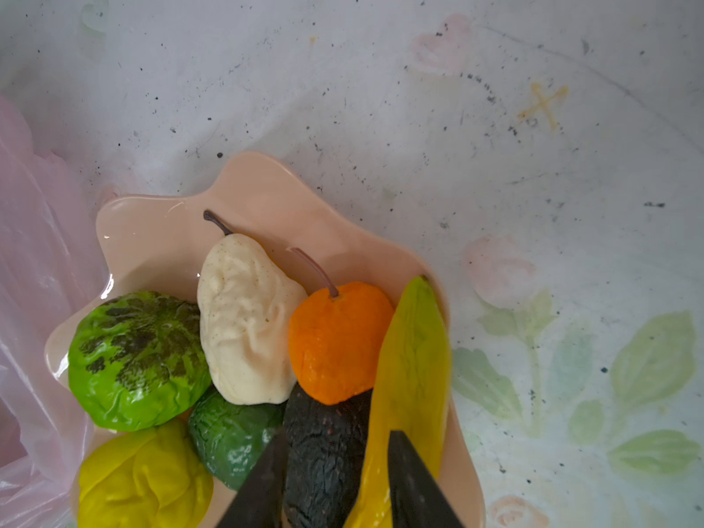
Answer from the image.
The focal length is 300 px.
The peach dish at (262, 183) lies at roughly 0.15 m from the camera.
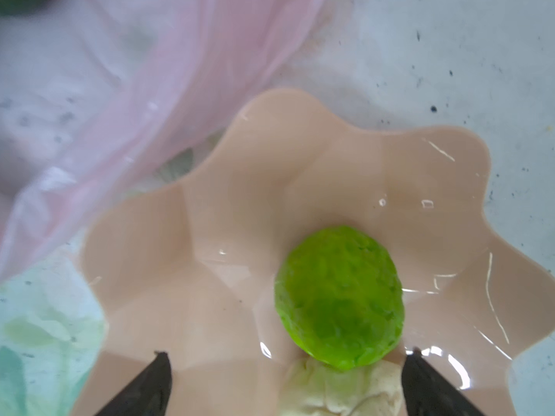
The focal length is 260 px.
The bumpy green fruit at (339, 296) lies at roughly 0.12 m from the camera.
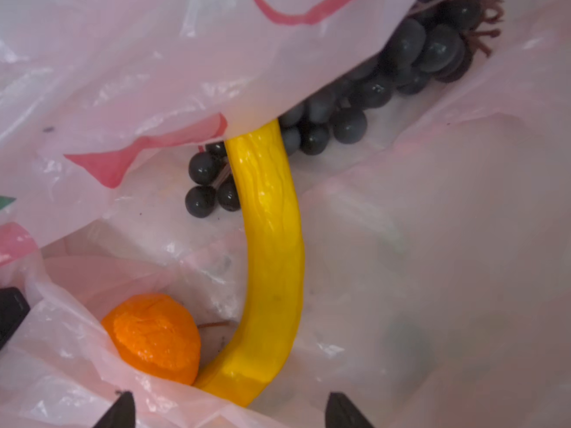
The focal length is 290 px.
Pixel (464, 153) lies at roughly 0.21 m from the camera.
